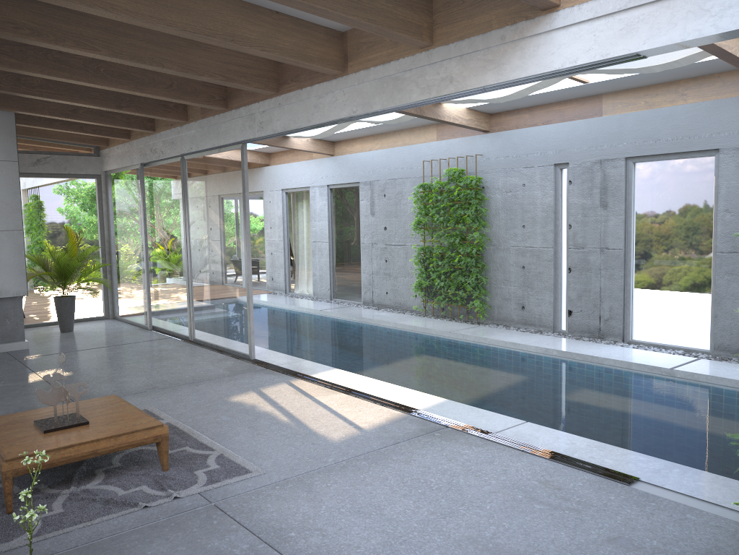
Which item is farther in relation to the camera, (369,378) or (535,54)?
(369,378)

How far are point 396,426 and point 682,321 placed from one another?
15.2 ft

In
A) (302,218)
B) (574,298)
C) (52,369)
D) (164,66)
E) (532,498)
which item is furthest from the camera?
(302,218)

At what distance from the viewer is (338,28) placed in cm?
591

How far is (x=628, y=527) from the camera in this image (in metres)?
3.62

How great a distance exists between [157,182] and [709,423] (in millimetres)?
8279

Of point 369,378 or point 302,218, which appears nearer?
point 369,378

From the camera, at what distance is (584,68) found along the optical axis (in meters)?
4.25

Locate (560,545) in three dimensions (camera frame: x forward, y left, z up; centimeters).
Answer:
(343, -102, -144)

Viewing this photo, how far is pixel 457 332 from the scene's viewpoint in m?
9.76

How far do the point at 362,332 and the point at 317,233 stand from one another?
4217 mm

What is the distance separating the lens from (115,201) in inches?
454

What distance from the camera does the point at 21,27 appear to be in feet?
17.5

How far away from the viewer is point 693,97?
7825 mm

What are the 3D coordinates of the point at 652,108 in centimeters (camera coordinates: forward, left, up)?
(823, -363, 217)

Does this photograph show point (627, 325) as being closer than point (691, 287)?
No

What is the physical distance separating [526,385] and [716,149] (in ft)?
12.1

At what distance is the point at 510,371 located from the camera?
7529 millimetres

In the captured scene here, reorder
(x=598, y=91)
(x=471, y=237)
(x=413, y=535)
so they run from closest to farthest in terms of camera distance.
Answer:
(x=413, y=535), (x=598, y=91), (x=471, y=237)

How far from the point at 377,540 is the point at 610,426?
2851mm

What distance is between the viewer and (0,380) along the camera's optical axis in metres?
7.40

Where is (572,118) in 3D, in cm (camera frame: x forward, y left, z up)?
(911, -289, 227)

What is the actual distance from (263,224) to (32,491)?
1205 cm
